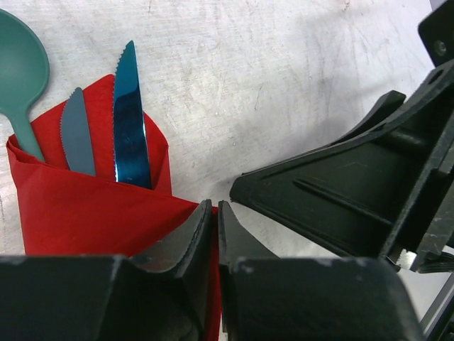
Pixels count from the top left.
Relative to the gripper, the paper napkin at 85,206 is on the left.
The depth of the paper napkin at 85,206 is 6 inches.
